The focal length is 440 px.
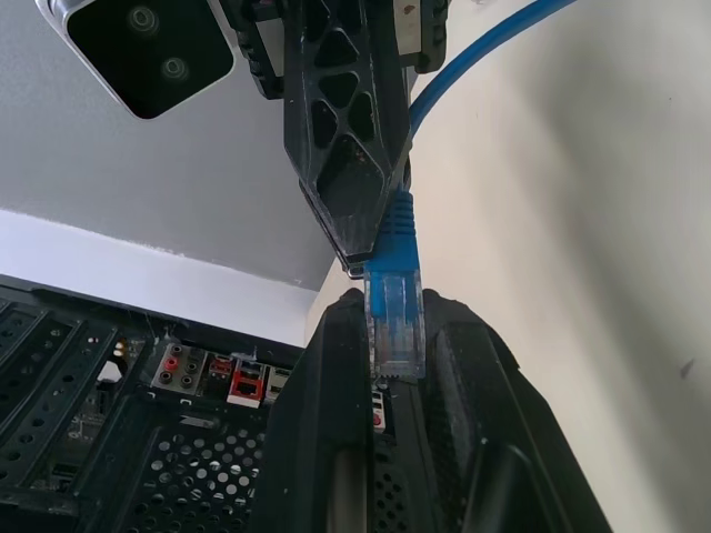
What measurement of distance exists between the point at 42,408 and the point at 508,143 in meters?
0.31

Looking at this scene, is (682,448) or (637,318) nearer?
(682,448)

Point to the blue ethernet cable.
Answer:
(397, 290)

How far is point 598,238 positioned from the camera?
18.9 cm

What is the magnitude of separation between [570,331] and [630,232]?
0.157 ft

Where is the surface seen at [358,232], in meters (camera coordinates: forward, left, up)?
(0.091, 0.000, 0.007)

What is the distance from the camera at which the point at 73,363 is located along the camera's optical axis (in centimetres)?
25.1

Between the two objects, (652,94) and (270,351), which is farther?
(270,351)

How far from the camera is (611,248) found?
180mm

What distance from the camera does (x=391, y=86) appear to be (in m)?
0.09

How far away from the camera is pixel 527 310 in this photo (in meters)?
0.22

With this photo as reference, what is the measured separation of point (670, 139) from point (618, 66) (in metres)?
0.06

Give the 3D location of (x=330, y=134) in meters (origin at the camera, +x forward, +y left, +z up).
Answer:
(0.094, 0.005, 0.029)

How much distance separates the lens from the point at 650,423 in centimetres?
14.4

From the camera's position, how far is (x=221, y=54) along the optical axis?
0.440 feet

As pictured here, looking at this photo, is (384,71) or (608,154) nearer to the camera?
(384,71)

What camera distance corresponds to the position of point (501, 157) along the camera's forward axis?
28.7cm

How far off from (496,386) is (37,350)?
0.901 feet
